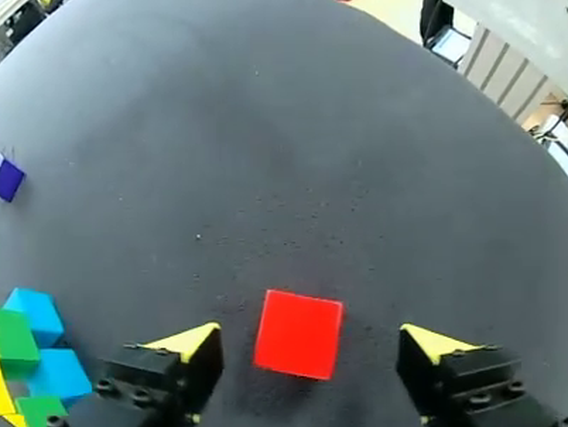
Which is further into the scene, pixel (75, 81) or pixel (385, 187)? pixel (75, 81)
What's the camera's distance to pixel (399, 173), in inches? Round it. 6
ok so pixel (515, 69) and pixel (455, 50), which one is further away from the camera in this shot pixel (455, 50)
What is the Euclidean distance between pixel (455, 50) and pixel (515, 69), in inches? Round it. 21
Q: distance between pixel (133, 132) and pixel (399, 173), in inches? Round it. 7
